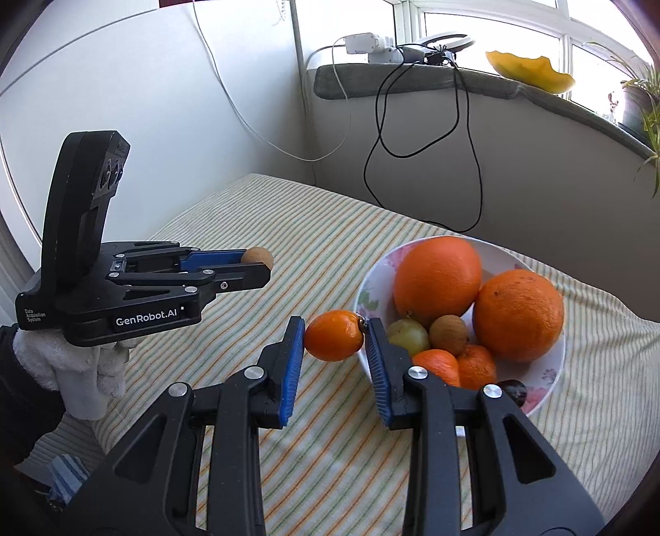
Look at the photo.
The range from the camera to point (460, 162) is 40.4 cm.
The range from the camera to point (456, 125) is 32.8 cm.
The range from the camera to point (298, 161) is 60.3 cm.
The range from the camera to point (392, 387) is 7.1 cm.
